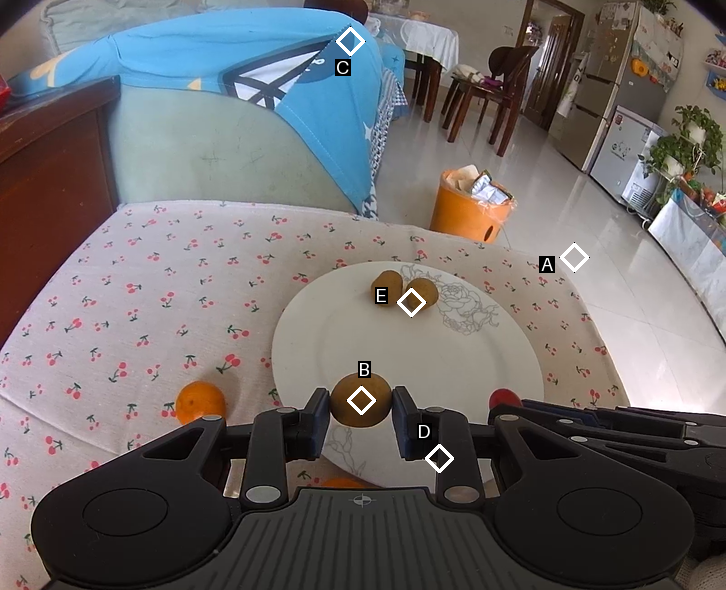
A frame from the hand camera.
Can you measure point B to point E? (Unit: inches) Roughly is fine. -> approx. 6 in
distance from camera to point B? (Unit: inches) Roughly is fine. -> approx. 5 in
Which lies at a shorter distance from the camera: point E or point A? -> point E
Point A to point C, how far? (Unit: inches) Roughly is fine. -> approx. 50 in
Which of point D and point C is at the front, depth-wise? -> point D
